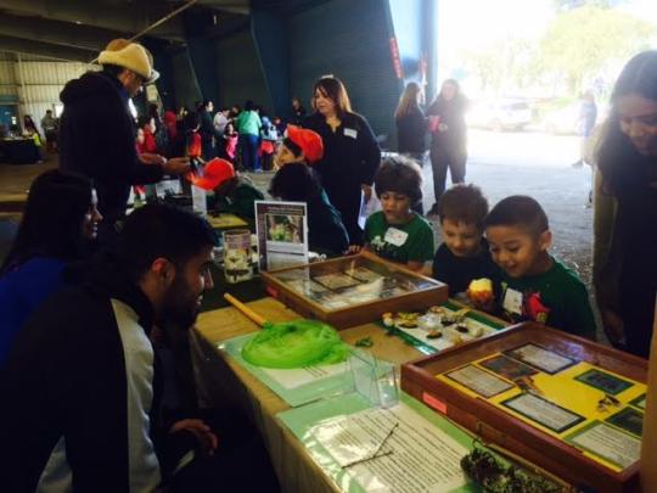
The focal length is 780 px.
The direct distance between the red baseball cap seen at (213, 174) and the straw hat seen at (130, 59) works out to 3ft.
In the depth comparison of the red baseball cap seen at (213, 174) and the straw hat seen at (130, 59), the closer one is the straw hat.
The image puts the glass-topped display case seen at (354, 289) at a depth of 8ft.
